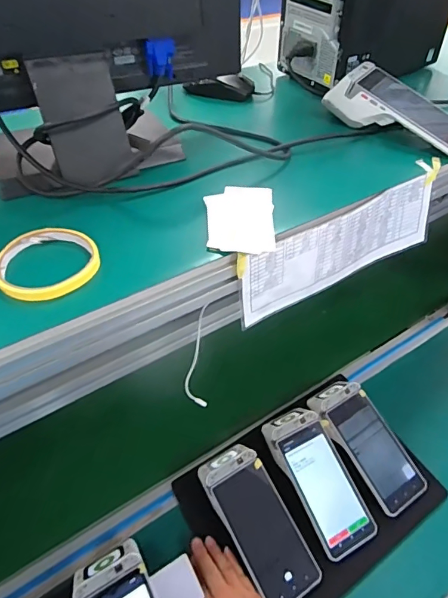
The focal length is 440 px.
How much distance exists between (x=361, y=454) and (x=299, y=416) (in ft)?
0.36

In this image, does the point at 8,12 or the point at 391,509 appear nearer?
the point at 8,12

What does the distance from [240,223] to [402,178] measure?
22.8 centimetres

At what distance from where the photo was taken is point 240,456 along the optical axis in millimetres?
658

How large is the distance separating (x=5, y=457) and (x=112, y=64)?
0.58m

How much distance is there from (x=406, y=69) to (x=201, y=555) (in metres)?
0.84

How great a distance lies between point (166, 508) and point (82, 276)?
433mm

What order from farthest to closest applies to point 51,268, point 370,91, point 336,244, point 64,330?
1. point 370,91
2. point 336,244
3. point 51,268
4. point 64,330

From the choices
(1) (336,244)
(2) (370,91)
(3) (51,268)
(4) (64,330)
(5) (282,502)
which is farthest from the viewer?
(5) (282,502)

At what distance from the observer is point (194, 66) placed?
1.813 feet

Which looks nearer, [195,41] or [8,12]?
[8,12]

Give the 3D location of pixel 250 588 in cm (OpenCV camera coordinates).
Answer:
(3.5, 36.3, 57.9)

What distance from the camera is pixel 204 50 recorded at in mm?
546

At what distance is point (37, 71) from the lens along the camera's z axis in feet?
1.49

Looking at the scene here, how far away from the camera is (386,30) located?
2.157ft

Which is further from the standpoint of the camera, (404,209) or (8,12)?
(404,209)

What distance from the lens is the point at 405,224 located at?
56.9cm

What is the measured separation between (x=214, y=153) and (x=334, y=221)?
0.18 metres

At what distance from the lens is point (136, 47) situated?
0.51 m

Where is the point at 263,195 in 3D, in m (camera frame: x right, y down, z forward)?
(0.046, -0.120, 0.493)

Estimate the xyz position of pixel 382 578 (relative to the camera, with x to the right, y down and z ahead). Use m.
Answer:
(0.223, 0.387, 0.622)

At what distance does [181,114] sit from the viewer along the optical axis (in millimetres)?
640

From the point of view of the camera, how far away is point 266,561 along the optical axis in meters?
0.60
